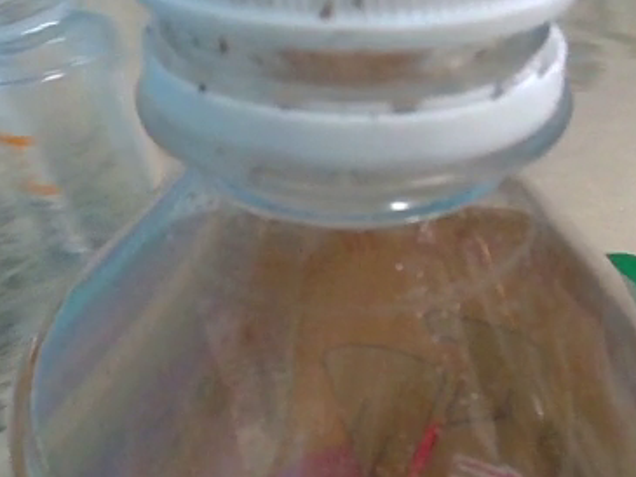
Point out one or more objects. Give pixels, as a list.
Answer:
- amber bottle [338,429]

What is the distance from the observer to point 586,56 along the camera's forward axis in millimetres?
407

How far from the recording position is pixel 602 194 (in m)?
0.32

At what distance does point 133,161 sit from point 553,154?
0.21 meters

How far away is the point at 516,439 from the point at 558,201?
285 mm

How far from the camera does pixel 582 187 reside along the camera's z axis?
0.32 m

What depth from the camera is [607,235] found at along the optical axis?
29.7cm

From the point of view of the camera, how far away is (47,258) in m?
0.35

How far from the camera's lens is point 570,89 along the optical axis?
0.38m

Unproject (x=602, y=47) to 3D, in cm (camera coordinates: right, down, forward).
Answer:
(17.4, -11.7, 41.1)

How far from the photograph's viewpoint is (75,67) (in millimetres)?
235

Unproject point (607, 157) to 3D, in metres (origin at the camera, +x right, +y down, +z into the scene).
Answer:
(0.144, -0.040, 0.335)

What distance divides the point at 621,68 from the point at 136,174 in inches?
11.27

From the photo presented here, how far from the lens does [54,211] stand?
0.26 metres
